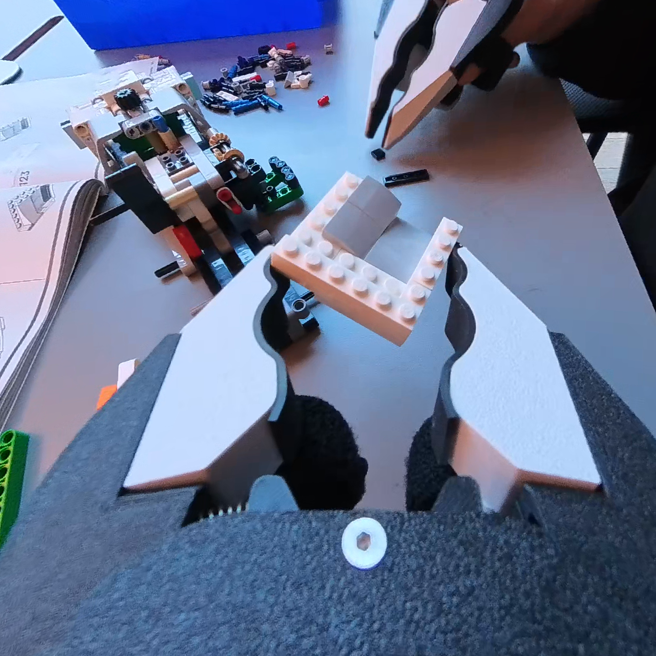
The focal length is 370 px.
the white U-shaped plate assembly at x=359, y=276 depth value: 110mm
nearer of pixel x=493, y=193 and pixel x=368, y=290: Pixel x=368, y=290
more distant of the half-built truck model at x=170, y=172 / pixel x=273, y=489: The half-built truck model at x=170, y=172
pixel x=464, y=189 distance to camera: 233mm
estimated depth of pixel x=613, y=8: 217mm
